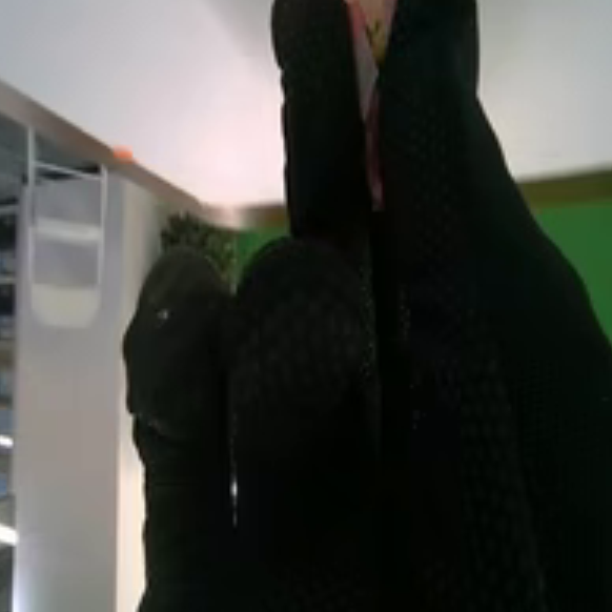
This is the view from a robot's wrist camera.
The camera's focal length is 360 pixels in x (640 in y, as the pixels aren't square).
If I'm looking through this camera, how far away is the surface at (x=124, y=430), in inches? 105.9 inches or so.
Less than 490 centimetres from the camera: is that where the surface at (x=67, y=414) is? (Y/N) Y.
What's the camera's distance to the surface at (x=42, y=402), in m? That's 2.758 metres.
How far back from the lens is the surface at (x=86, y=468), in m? I'd estimate 2.666 metres.
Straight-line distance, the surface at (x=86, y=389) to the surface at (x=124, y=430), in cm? approx 33.0 centimetres
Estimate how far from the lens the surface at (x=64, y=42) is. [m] About 0.140 metres.
